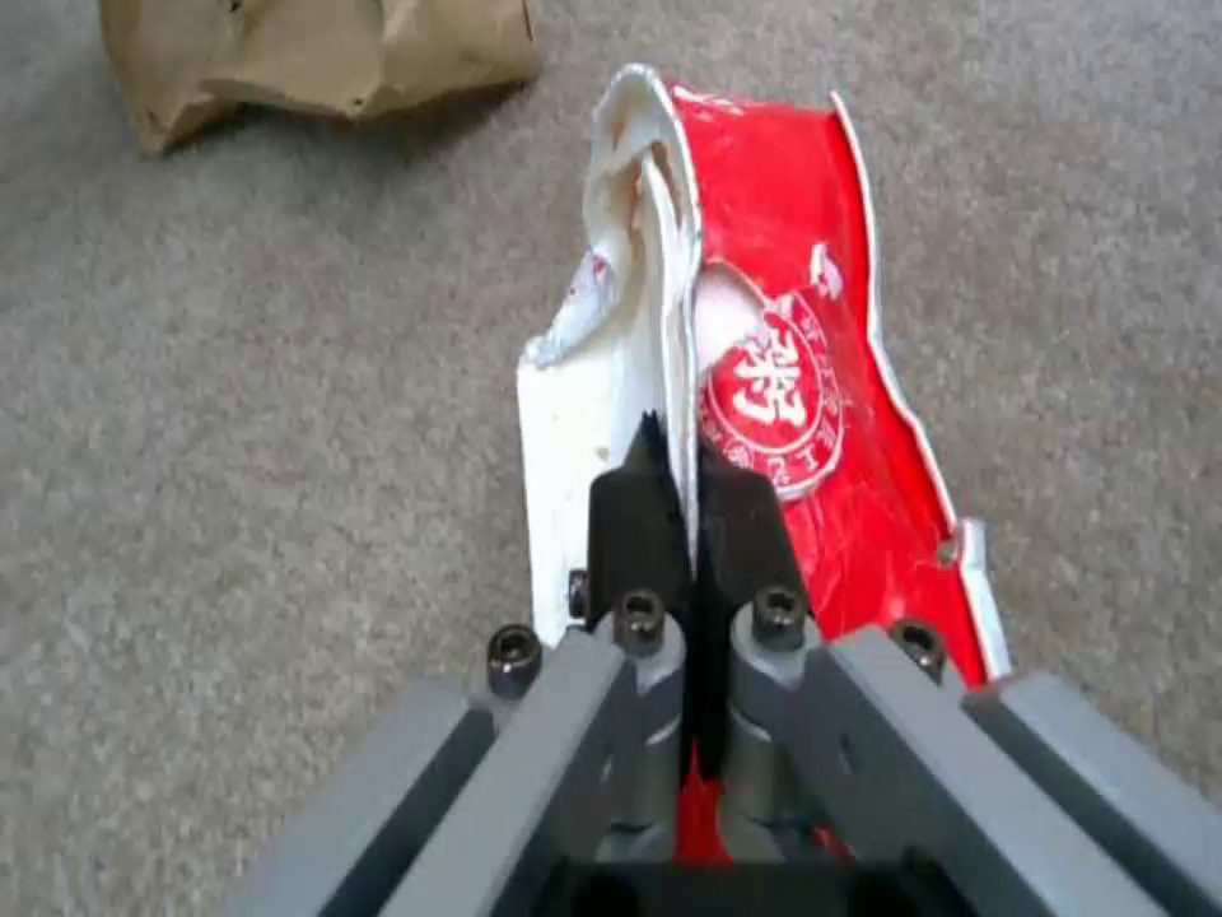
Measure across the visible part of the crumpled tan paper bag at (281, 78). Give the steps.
Physical size ≈ 15.3 cm
Edge pixels: (115, 78), (533, 78)
Apparent size = 533 - 115 = 418 px
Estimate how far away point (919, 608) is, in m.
0.14
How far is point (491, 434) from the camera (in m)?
0.17
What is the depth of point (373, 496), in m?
0.17
